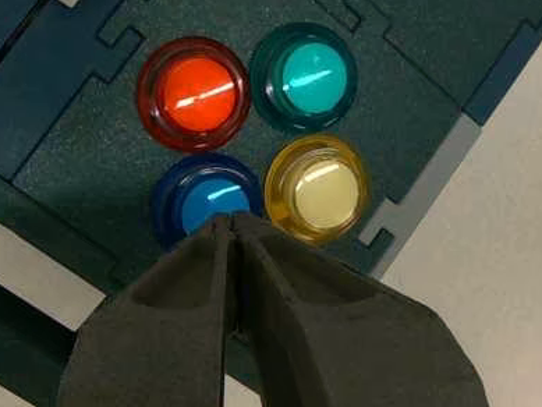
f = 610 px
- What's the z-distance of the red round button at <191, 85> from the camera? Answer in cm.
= 17.0
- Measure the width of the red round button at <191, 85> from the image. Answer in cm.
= 3.2
